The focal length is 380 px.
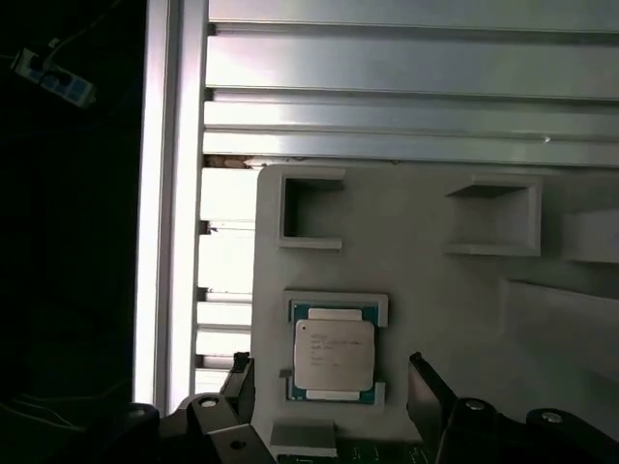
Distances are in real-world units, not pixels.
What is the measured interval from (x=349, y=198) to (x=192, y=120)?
10.5cm

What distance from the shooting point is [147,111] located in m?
0.228

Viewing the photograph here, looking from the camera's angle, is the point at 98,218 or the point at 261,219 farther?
the point at 98,218

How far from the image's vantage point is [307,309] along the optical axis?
0.687ft

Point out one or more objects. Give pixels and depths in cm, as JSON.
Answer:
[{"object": "cpu", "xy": [334, 355], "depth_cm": 20.6}, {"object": "grey fixture plate", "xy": [436, 290], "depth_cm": 21.9}]

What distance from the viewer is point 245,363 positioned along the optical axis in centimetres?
13.5

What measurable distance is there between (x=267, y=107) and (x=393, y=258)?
4.57 inches

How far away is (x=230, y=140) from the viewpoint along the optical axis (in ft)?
0.753

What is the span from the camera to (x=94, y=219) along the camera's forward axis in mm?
1050

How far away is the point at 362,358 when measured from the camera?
0.672ft

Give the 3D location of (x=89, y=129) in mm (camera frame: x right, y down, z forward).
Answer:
(-602, -305, 1047)

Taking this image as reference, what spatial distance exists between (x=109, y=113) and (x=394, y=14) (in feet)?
3.400

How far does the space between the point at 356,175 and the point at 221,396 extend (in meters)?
0.150

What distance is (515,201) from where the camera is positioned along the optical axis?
0.633 feet

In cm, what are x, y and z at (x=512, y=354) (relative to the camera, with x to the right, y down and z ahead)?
(11.7, 6.6, 21.8)

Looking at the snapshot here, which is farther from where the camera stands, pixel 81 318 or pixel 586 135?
pixel 81 318

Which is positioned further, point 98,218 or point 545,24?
point 98,218

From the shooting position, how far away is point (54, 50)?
1.051 m
